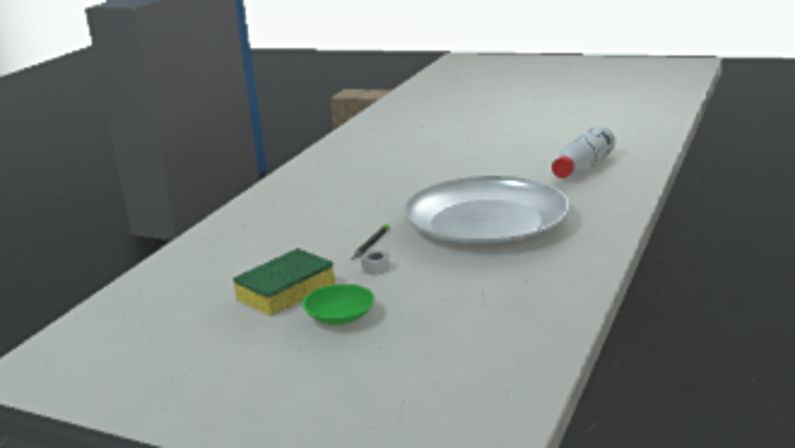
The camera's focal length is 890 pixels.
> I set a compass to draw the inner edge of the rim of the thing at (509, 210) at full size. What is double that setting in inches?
around 8.3 inches
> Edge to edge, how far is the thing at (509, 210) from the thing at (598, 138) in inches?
around 2.4 inches
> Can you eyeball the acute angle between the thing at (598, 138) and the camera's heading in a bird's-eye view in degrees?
around 37 degrees
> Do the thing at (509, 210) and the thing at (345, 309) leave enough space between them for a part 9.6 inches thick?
no
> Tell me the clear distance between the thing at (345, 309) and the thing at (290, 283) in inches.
around 0.8 inches
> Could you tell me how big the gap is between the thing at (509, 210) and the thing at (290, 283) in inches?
around 5.5 inches
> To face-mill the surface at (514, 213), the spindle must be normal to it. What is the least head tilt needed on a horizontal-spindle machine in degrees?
around 89 degrees
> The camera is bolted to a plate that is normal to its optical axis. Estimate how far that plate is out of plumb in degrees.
around 24 degrees
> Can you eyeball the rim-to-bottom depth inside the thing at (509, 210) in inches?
around 0.9 inches
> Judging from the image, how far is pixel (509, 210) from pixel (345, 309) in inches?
around 13.0 inches
